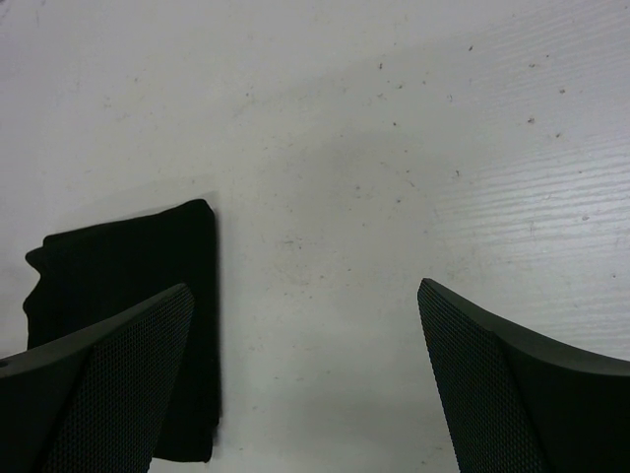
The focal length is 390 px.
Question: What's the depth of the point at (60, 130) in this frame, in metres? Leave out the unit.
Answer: 0.396

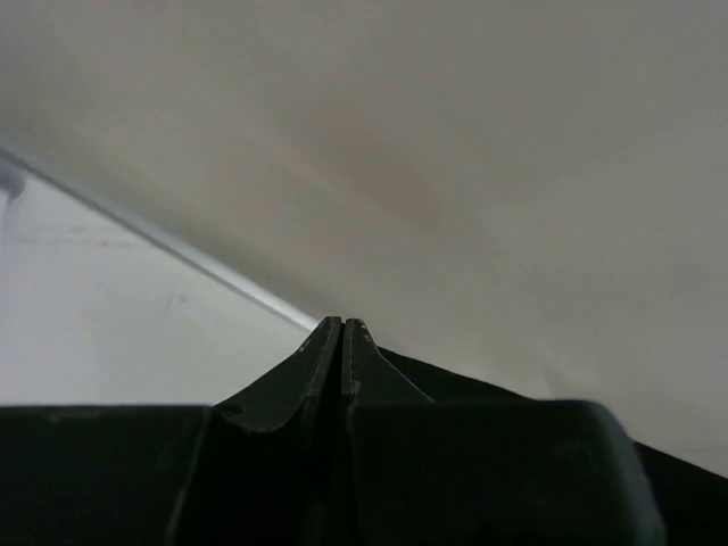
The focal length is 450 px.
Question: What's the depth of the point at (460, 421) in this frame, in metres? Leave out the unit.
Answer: 0.033

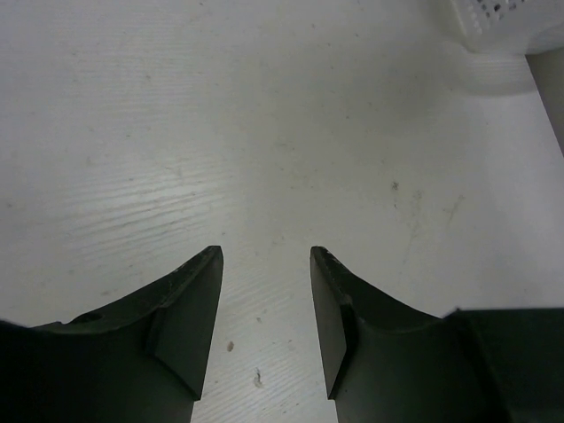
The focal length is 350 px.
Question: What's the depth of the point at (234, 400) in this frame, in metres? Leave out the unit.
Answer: 0.204

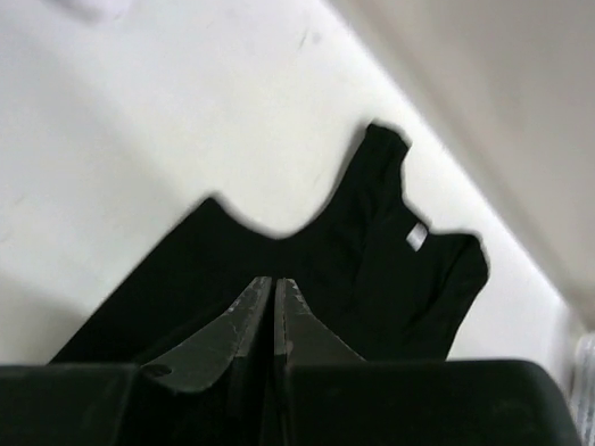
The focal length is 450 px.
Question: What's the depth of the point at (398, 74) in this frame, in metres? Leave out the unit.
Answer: 0.514

